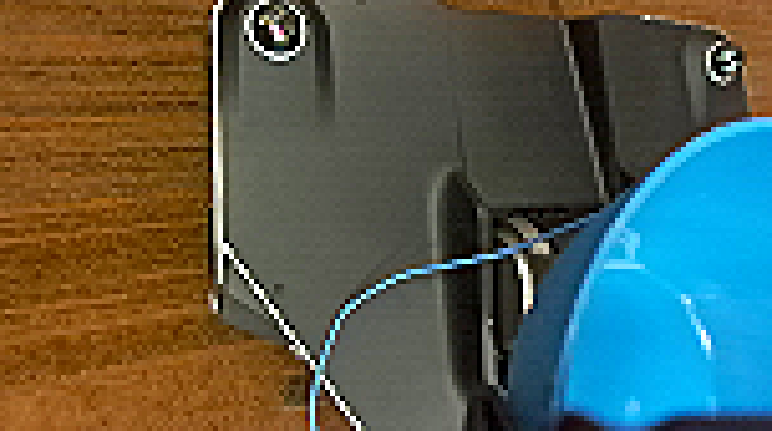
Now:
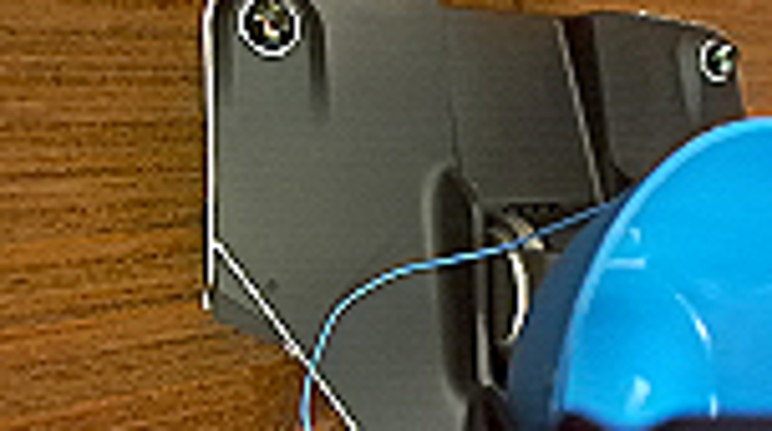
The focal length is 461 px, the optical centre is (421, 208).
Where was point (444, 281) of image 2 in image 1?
[449, 285]
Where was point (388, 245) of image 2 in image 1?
[394, 250]
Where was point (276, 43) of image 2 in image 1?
[281, 48]
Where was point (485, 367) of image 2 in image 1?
[490, 368]
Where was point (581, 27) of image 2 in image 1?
[586, 32]
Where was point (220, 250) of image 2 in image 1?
[230, 256]
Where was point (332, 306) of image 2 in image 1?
[337, 312]
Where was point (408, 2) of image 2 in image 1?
[413, 7]
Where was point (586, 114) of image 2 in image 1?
[591, 116]
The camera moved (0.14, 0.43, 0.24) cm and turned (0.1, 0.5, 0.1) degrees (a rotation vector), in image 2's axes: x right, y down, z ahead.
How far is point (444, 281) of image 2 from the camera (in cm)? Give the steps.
In image 1: (449, 285)
Lens distortion: small
Without the rotation = (449, 285) rotated by (-0.1, -0.5, -0.1) degrees = (445, 286)
Disparity in y = 286 - 281 = 5 px, too small to triangulate
Depth by eye ≈ 42.0 cm
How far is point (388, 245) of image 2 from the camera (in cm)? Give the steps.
In image 1: (394, 250)
Lens distortion: small
Without the rotation = (394, 250) rotated by (-0.1, -0.5, -0.1) degrees = (390, 251)
Disparity in y = 251 - 245 = 6 px, too small to triangulate
Depth by eye ≈ 41.9 cm
